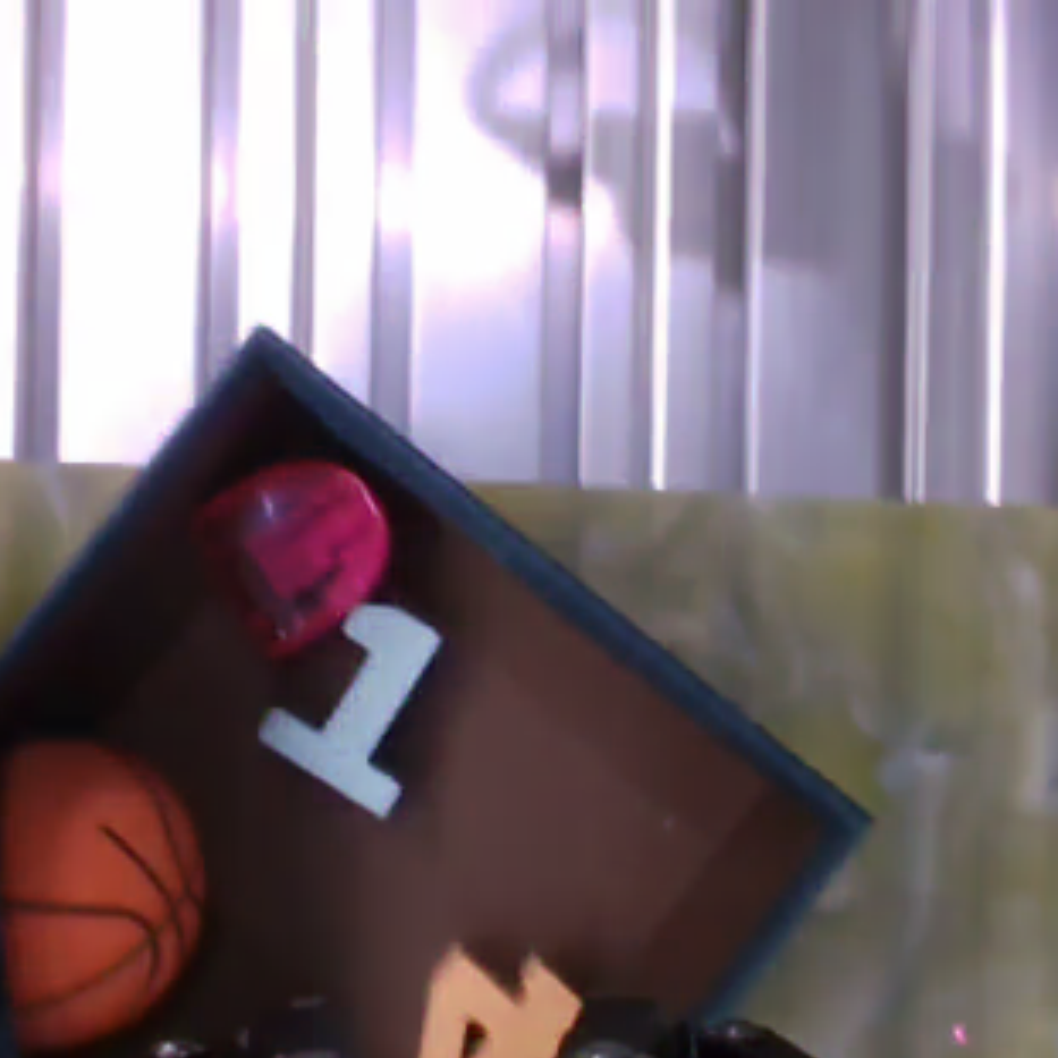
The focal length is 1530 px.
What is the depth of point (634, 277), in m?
0.358
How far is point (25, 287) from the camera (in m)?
0.350
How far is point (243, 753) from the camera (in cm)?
34.4
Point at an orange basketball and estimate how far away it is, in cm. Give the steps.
Location: (103, 862)
Endpoints: (96, 748), (107, 1033)
Span in pixels = sqrt((107 - 96)^2 + (1033 - 748)^2) = 285 px
True span ≈ 5.4 cm
Distance from the camera = focal length * true span / span in pixels = 1530 * 5.4 / 285 = 29.0 cm
